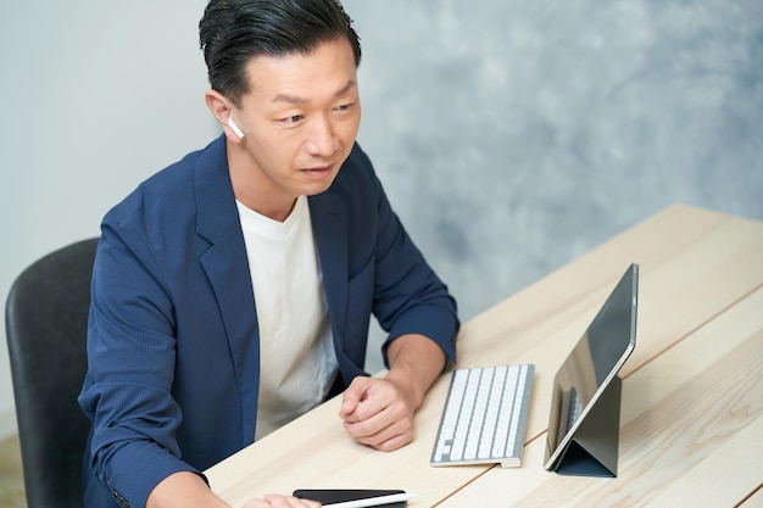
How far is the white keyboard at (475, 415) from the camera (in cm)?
151.3
